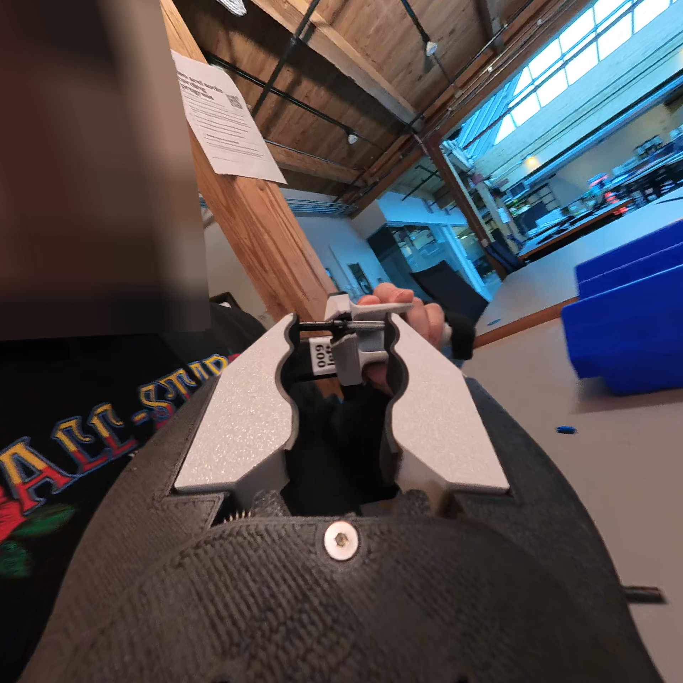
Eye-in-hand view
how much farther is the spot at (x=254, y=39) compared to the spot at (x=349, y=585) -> Approx. 234.7 cm
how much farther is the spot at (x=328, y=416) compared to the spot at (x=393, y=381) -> Approx. 29.7 cm
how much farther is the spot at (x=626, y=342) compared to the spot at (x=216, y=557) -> Approx. 19.9 cm
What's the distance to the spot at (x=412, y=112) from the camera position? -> Approx. 400.8 cm
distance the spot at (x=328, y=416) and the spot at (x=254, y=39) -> Approx. 337.0 cm
